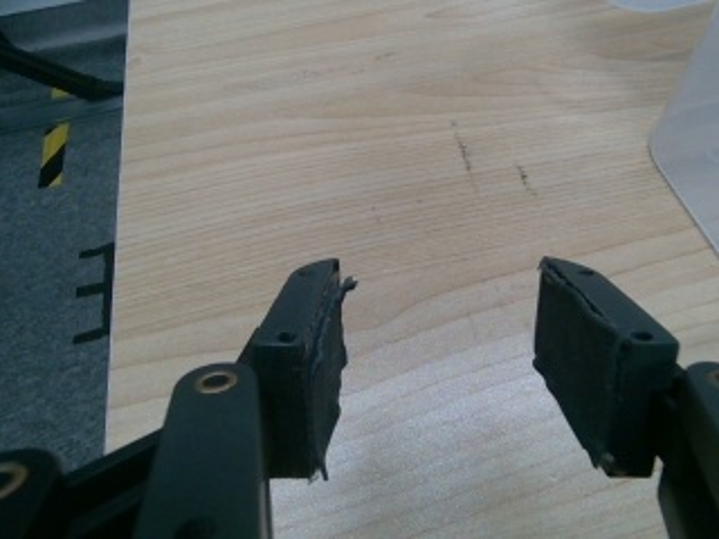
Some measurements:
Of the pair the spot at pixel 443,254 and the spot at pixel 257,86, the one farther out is the spot at pixel 257,86.
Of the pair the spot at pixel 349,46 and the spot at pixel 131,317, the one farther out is the spot at pixel 349,46.
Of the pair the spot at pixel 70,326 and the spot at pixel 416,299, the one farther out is the spot at pixel 70,326.
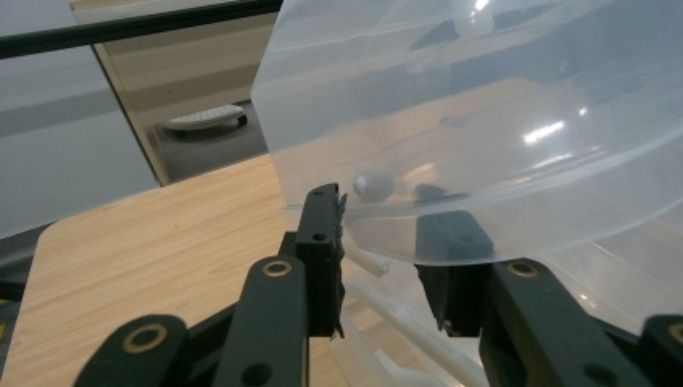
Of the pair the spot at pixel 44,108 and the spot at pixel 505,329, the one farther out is the spot at pixel 44,108.
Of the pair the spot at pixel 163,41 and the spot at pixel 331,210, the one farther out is the spot at pixel 163,41.
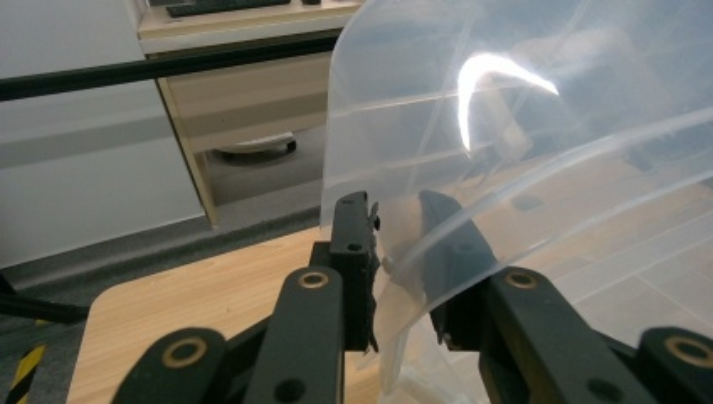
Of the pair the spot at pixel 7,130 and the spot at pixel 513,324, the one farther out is the spot at pixel 7,130.
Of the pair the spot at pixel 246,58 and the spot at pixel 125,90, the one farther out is the spot at pixel 125,90.
